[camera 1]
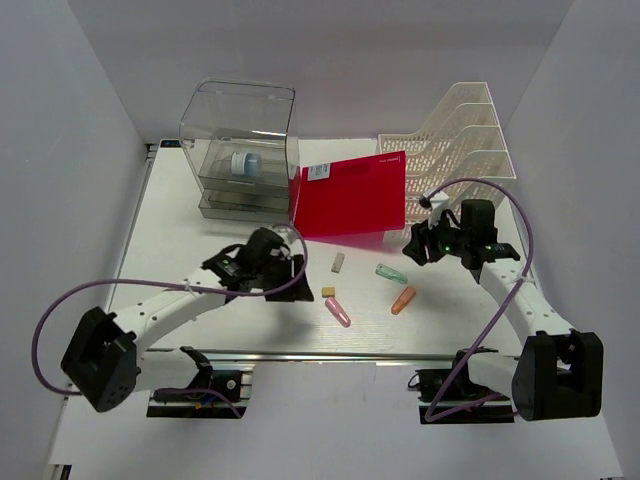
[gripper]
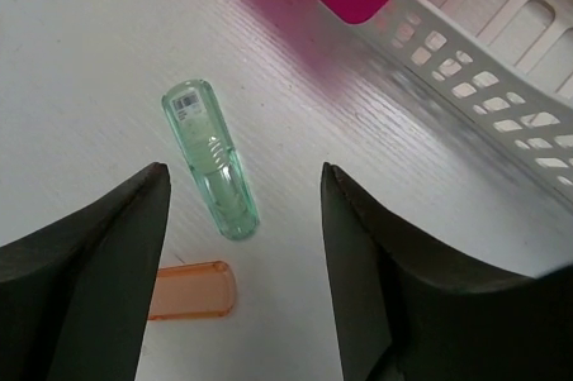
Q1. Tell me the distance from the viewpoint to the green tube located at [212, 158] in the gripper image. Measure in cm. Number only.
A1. 25.6

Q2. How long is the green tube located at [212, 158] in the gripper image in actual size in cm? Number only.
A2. 8.7

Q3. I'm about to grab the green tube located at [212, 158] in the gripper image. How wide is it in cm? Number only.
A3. 2.6

